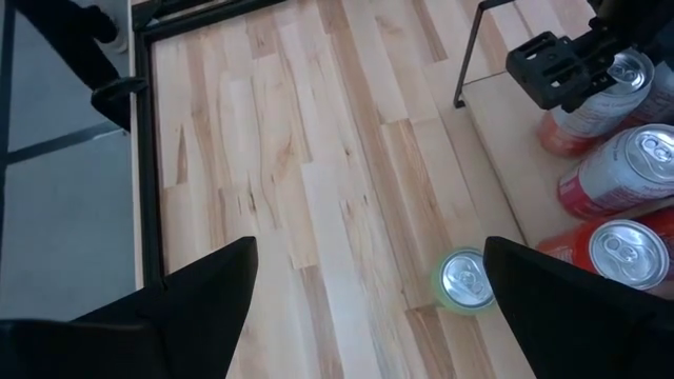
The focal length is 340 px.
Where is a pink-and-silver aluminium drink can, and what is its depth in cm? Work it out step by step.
Position in the image: (621, 178)
Edge pixels: (608, 140), (630, 206)
Apparent size = sqrt((630 - 608)^2 + (206 - 140)^2) = 70 px
Actual size ≈ 6.3 cm
Distance from the camera = focal length * actual size / apparent size = 340 * 6.3 / 70 = 30.6 cm
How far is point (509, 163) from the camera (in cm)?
43.0
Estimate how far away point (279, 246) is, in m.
0.484
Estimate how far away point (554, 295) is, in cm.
7.6
